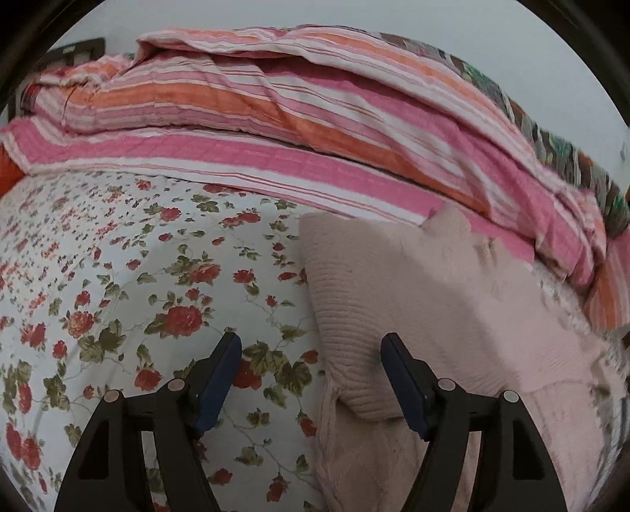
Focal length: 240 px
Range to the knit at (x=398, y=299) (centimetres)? 15.1
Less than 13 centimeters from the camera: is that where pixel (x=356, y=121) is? No.
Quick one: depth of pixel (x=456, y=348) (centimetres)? 13.8
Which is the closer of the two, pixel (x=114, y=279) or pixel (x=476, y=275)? pixel (x=114, y=279)
